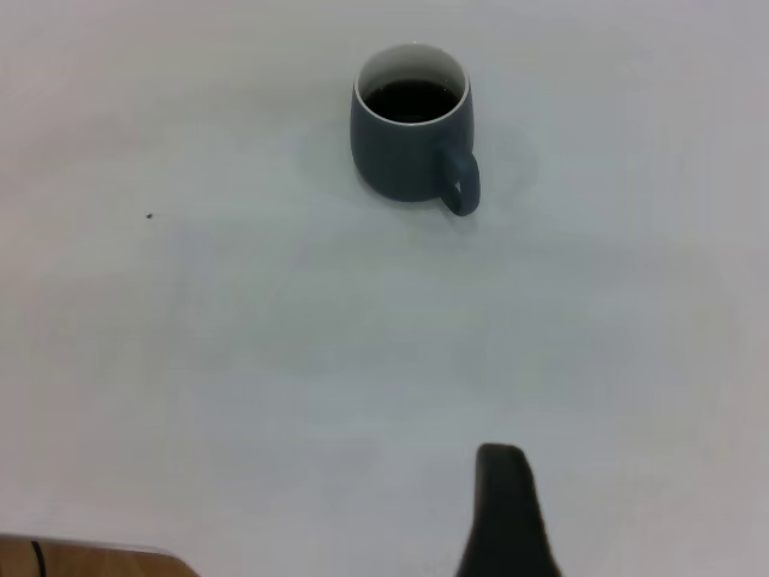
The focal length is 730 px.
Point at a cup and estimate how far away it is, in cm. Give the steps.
Location: (412, 155)
Endpoints: (404, 45), (419, 201)
Apparent size = sqrt((419 - 404)**2 + (201 - 45)**2) = 157 px
Actual size ~ 12.0 cm
Distance from the camera = focal length * actual size / apparent size = 730 * 12.0 / 157 = 55.8 cm
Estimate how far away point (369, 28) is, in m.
0.67
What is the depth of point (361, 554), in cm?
44.7
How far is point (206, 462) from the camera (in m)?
0.47
